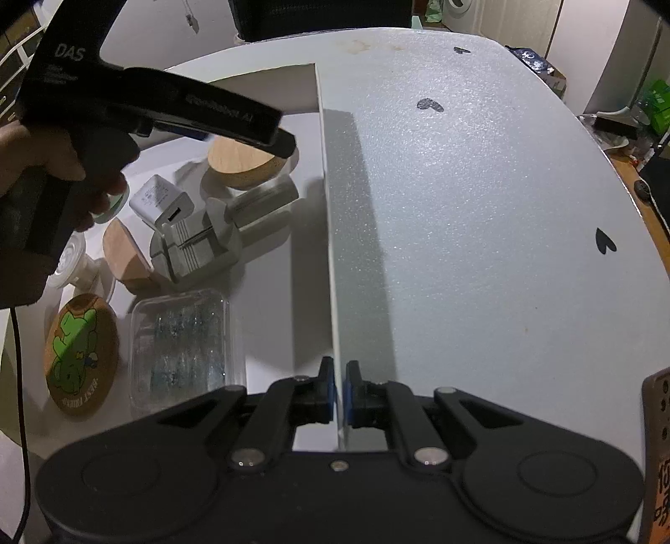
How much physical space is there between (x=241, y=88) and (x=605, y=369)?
0.382 meters

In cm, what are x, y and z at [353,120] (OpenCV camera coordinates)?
(1.0, -15.5, 25.5)

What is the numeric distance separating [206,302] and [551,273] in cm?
23.5

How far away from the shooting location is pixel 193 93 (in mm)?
103

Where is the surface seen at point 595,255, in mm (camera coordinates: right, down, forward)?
(204, -28, 189)

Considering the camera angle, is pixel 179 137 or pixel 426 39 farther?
pixel 426 39

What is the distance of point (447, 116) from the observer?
0.255m

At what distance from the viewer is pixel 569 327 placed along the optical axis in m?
0.169

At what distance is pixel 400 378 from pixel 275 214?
0.138 m

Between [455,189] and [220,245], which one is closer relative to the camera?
[220,245]

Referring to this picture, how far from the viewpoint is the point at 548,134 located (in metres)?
0.247

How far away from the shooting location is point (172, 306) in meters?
0.185

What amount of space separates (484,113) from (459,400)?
29.9cm

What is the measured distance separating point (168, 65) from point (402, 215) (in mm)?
1145

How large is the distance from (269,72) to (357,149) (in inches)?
4.49

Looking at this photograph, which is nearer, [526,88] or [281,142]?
[281,142]

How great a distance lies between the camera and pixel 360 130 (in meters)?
0.248

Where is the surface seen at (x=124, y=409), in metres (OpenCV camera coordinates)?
(-0.146, 0.079, 0.160)

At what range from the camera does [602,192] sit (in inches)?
8.47

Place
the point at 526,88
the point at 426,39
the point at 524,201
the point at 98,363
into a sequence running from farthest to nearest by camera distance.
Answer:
the point at 426,39
the point at 526,88
the point at 524,201
the point at 98,363

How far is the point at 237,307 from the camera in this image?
186 millimetres

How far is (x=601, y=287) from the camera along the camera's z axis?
0.584 ft

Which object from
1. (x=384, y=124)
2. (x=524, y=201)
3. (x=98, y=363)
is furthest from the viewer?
(x=384, y=124)
